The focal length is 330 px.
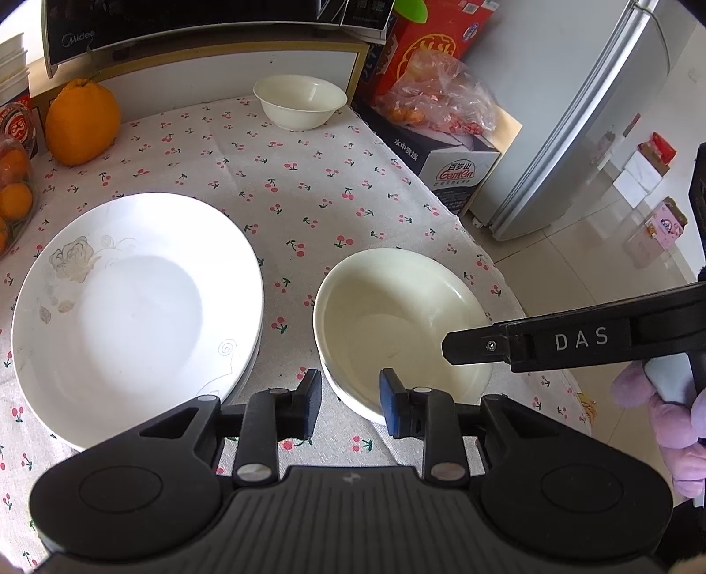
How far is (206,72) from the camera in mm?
334

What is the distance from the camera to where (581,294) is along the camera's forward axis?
90.9 centimetres

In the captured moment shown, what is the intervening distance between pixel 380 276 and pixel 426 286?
3.3cm

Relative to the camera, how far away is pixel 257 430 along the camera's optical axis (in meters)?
0.076

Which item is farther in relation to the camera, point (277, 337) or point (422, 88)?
point (422, 88)

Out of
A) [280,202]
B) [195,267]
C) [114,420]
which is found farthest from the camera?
[280,202]

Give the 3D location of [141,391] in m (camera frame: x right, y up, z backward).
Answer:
(-0.123, -0.054, -0.161)

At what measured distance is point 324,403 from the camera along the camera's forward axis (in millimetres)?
205

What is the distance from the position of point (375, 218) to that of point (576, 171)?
30.46 inches

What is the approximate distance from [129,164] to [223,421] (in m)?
0.320

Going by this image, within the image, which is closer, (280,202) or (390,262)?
(390,262)

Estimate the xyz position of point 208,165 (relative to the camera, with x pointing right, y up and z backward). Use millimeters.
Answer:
(-143, 136, -290)

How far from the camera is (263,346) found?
8.44 inches

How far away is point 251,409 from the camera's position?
87 millimetres

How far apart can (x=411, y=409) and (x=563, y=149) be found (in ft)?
2.397

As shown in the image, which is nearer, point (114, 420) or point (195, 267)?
point (114, 420)

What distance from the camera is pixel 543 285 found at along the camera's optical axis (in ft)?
2.800

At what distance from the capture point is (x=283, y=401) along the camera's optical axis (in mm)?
99

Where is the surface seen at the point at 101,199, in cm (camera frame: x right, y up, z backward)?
(-23.6, 9.5, -23.6)

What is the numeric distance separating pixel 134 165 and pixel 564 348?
1.248 feet

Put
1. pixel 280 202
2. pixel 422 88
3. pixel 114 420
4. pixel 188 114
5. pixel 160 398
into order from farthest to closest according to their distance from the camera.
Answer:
1. pixel 422 88
2. pixel 188 114
3. pixel 280 202
4. pixel 160 398
5. pixel 114 420

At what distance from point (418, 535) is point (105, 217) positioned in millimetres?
255

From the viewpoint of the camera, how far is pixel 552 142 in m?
0.567
